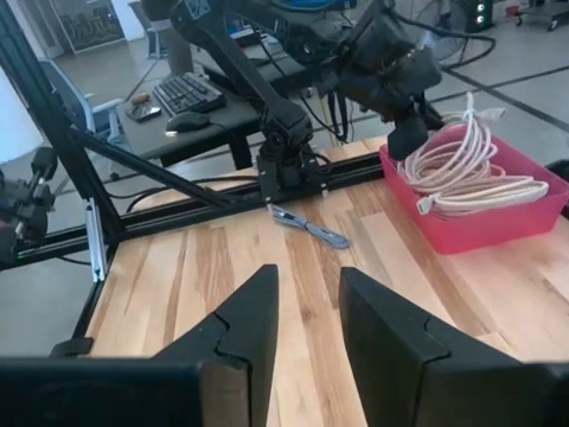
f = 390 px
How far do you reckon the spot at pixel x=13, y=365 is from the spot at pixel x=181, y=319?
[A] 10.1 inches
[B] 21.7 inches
[B]
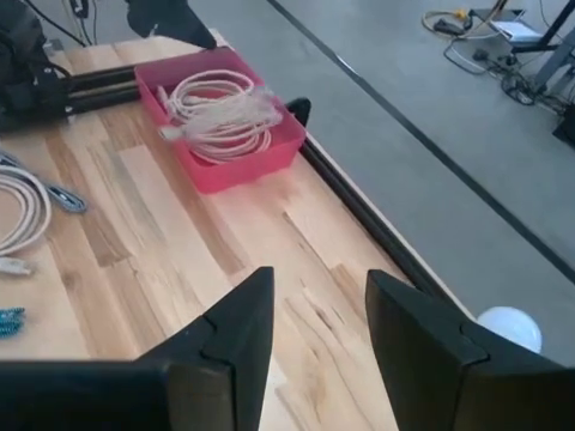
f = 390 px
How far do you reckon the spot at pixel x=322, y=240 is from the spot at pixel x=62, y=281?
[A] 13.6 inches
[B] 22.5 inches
[A]
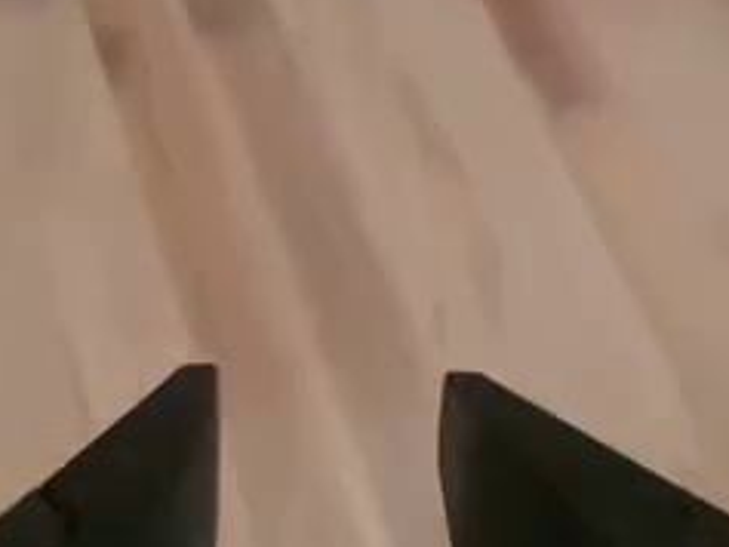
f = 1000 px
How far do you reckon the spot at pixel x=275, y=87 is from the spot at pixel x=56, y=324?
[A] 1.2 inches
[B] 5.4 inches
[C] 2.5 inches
[B]
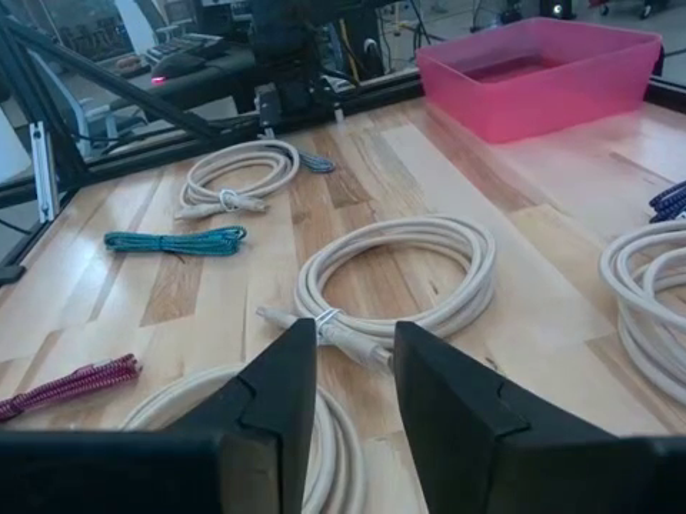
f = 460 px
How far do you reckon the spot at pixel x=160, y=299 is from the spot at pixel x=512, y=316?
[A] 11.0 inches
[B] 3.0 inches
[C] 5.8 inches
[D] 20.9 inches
[A]
